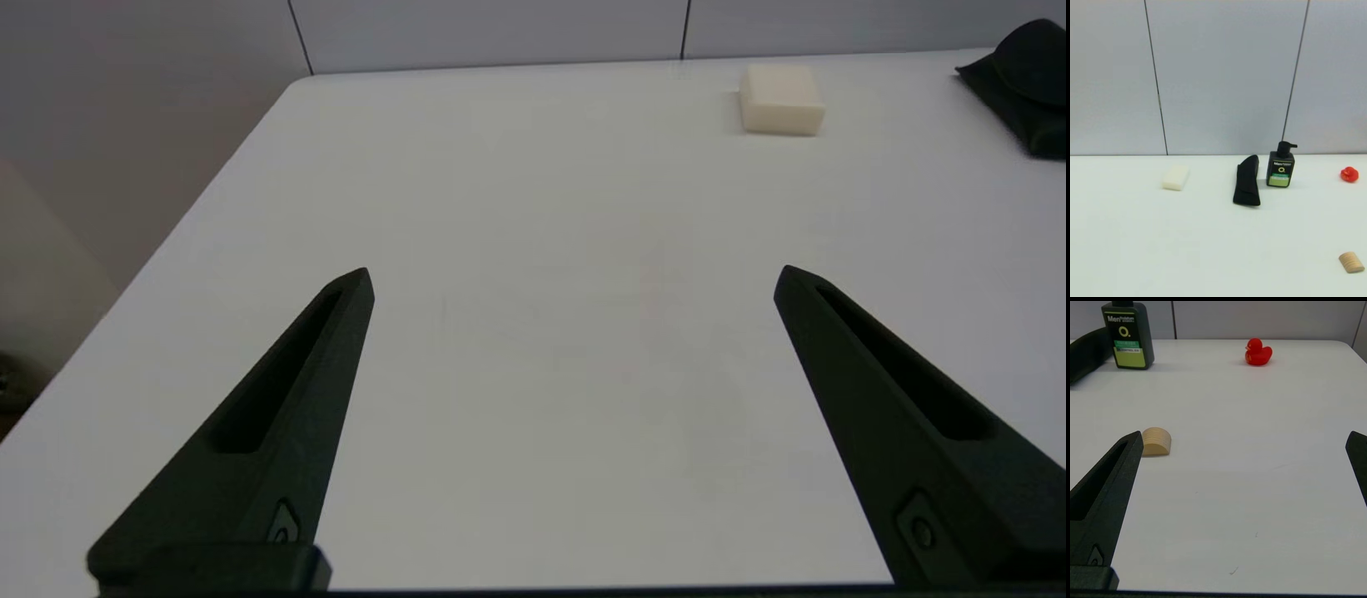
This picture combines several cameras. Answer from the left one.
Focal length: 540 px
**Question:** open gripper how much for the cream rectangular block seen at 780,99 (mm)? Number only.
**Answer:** 64

